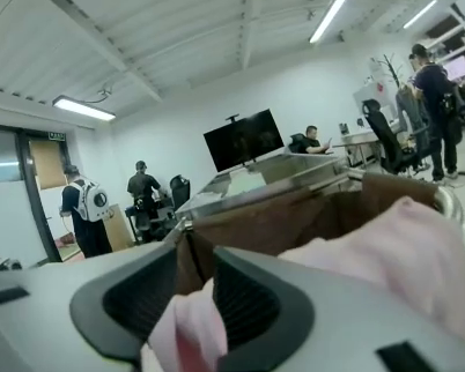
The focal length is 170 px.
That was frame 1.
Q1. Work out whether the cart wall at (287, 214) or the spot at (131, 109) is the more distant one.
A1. spot at (131, 109)

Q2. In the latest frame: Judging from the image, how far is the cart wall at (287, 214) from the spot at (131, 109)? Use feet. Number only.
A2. 12.6

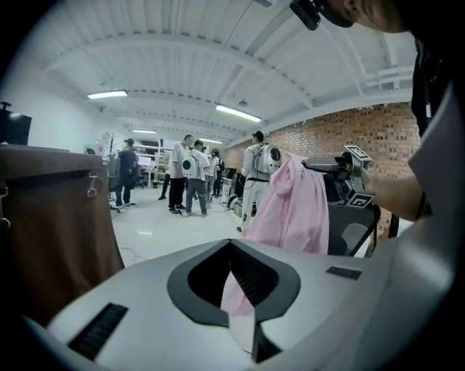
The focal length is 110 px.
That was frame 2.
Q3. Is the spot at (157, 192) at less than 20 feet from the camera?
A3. Yep.

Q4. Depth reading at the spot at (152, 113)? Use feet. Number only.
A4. 10.5

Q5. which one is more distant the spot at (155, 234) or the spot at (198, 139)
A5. spot at (198, 139)

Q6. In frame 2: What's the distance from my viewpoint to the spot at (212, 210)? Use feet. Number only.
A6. 9.5

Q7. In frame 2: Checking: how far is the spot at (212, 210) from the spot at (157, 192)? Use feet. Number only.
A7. 8.1

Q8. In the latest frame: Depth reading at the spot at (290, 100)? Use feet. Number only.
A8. 6.9

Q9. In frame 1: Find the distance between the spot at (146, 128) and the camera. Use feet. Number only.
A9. 10.3

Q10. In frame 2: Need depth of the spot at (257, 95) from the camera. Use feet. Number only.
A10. 7.2

